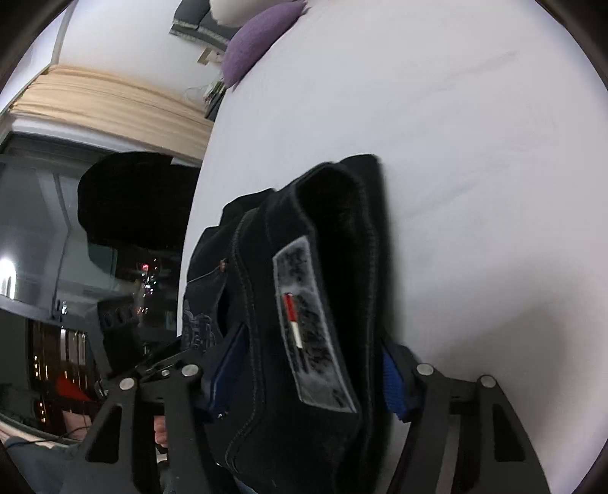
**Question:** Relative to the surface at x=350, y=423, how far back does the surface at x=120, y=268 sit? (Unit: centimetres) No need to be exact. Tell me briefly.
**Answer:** 175 cm farther.

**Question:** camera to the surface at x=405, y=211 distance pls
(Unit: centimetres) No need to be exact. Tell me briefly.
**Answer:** 10 cm.

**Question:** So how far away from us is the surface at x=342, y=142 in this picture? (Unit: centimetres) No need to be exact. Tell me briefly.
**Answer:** Its depth is about 14 cm.

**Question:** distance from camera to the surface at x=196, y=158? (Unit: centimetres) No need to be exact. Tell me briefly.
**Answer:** Looks like 141 cm.

